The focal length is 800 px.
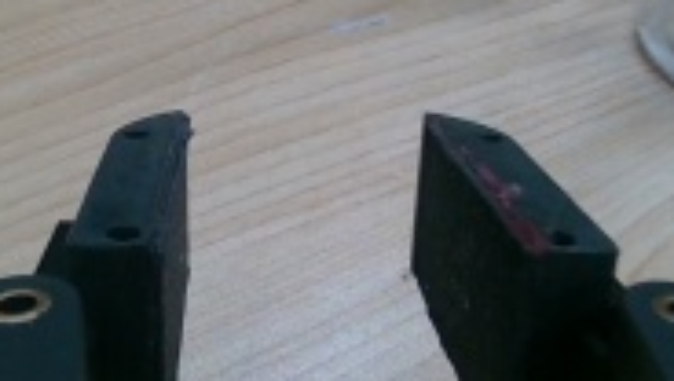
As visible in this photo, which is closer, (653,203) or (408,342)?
(408,342)

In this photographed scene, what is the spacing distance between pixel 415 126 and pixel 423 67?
0.083 ft

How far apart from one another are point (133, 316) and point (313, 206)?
112mm

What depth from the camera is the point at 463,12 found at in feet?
0.812

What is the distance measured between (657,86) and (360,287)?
0.372 feet

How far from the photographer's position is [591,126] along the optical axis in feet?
0.706

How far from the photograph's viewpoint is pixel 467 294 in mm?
91

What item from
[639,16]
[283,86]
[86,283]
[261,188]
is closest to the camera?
[86,283]

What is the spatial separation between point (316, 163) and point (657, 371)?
0.134 meters

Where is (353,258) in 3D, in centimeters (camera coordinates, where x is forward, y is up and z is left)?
(17.6, -1.4, -0.3)

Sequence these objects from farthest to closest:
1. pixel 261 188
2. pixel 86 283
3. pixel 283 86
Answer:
pixel 283 86 > pixel 261 188 > pixel 86 283

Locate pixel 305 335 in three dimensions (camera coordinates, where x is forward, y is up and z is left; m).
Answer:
(0.161, -0.029, 0.007)

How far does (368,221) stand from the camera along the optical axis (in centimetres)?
18.4

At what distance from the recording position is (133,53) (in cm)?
21.8

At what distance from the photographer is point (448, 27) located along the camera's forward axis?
9.51 inches

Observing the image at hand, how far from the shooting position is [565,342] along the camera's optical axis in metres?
0.080

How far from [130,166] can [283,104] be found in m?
0.125

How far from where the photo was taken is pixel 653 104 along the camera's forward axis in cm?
22.4

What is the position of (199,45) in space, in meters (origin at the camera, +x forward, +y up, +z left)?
(0.223, 0.042, 0.040)

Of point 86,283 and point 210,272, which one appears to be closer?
point 86,283

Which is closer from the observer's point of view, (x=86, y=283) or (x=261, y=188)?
(x=86, y=283)

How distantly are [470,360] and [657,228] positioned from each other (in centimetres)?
11.7

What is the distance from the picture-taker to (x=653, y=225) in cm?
19.3
